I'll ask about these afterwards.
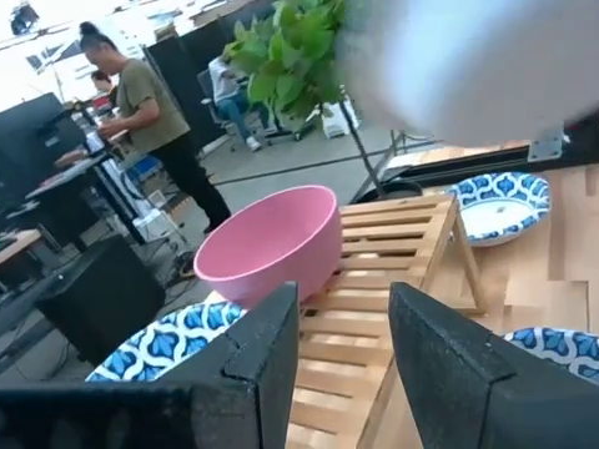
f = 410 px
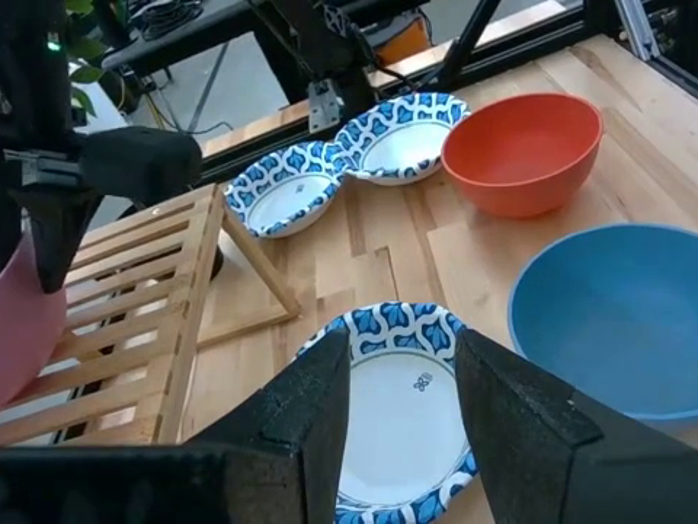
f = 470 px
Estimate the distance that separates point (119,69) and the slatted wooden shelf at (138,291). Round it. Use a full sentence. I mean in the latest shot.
A string stretched from point (119,69) to the slatted wooden shelf at (138,291) would measure 3 ft.
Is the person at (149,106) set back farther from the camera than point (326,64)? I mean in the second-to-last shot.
yep
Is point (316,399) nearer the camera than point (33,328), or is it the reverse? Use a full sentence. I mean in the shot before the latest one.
In the comparison between point (316,399) and point (33,328), the closer to the camera is point (316,399).
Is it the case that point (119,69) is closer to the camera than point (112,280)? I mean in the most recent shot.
nope
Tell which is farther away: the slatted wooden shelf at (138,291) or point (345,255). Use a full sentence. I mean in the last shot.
Of the slatted wooden shelf at (138,291) and point (345,255), the more remote from the camera is point (345,255).
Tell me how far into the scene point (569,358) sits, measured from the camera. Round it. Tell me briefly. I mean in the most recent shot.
The camera sees point (569,358) at a depth of 1 ft.
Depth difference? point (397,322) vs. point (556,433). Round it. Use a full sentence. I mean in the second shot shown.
How much farther point (397,322) is than point (556,433) from the camera: 1 ft.
